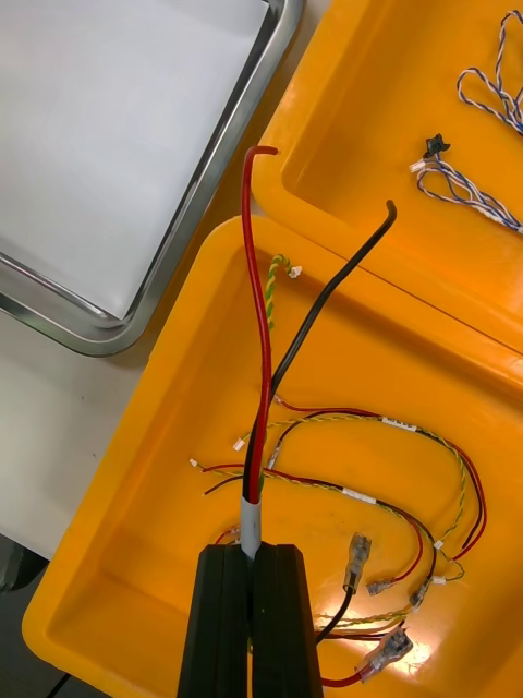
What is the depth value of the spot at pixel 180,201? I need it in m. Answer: I'd estimate 0.276 m.
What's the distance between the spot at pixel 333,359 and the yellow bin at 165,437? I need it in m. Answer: They're about 0.131 m apart.
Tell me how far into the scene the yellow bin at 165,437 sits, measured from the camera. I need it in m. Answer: About 0.307 m from the camera.
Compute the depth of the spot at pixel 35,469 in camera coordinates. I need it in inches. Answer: It's about 12.9 in away.
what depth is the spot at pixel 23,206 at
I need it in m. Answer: Roughly 0.287 m.
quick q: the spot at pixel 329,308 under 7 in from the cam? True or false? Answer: False.
